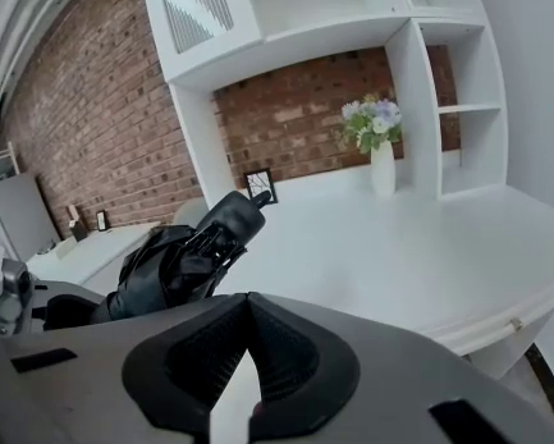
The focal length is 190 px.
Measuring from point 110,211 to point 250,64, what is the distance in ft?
4.30

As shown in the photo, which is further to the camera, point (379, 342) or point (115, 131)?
point (115, 131)

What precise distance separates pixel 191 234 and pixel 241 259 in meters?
0.37

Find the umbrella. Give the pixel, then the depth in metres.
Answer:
(182, 251), 0.119 metres

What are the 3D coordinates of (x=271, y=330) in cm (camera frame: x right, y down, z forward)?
(-0.2, 5.4, 9.1)

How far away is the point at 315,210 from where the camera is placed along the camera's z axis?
0.64 m

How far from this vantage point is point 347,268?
377 mm

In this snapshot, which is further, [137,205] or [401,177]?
[137,205]

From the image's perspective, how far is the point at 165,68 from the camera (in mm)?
380

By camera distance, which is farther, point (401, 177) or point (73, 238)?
point (73, 238)

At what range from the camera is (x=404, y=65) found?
42.8cm

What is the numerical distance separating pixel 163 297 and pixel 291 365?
8.1 centimetres

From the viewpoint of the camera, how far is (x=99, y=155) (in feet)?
2.87

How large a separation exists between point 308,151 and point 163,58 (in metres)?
0.62

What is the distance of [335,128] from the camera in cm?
71.0

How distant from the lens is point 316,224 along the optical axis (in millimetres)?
558

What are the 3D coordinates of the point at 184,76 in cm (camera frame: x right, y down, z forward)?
(-24.9, -40.3, 40.5)

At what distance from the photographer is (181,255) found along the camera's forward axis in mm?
118
